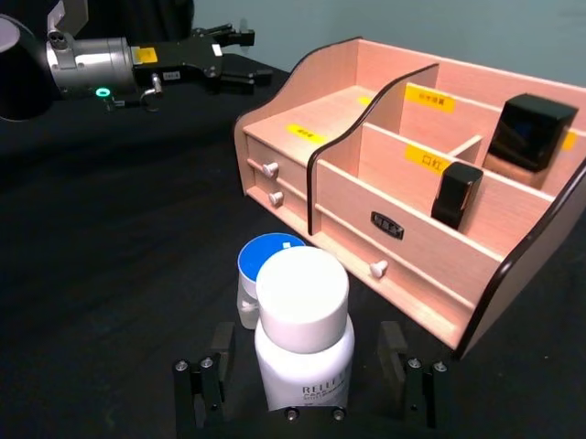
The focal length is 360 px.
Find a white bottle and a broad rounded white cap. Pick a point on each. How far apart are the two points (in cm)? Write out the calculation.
White bottle: at (304, 337), depth ≈ 13.0 cm
Broad rounded white cap: at (302, 283), depth ≈ 13.4 cm
Difference in the image plane ≈ 1.9 cm
Depth difference = 13.4 - 13.0 = 0.4 cm
Straight-line distance = sqrt(difference in the image plane^2 + depth difference^2) = sqrt(1.9^2 + 0.4^2) = 1.9 cm
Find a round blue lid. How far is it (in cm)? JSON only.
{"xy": [259, 249], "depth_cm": 27.4}
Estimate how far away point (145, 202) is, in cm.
42.1
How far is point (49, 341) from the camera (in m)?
0.285
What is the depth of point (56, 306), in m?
0.311
